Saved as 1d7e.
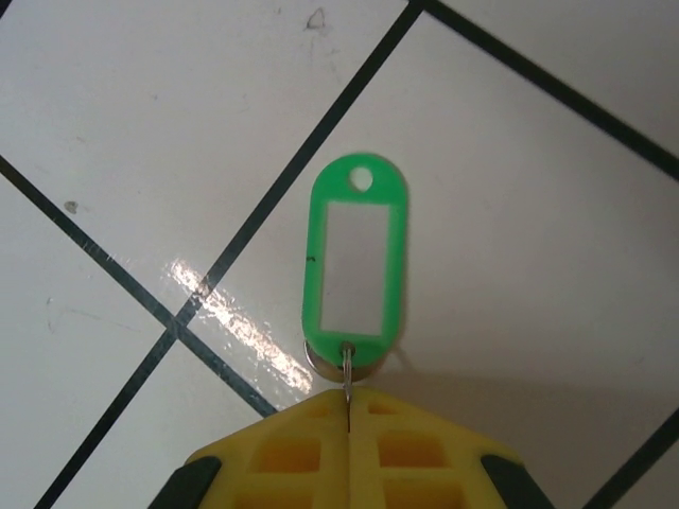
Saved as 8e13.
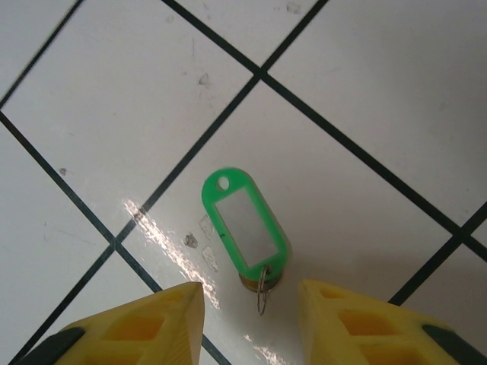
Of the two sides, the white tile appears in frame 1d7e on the left.
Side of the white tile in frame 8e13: right.
